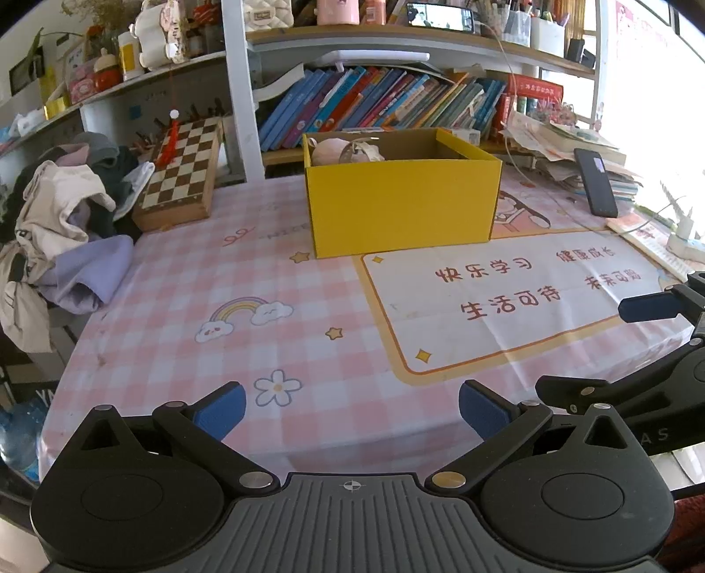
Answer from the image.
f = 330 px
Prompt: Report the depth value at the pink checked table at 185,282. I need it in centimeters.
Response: Close to 37.6 centimeters.

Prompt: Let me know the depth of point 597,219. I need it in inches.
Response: I'd estimate 19.4 inches.

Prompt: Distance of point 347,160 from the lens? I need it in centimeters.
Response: Approximately 41.8 centimeters.

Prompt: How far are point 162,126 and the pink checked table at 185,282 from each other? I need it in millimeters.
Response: Around 585 millimeters, point to point.

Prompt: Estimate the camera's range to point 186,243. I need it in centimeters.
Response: Roughly 45.4 centimeters.

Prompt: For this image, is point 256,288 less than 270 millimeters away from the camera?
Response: no

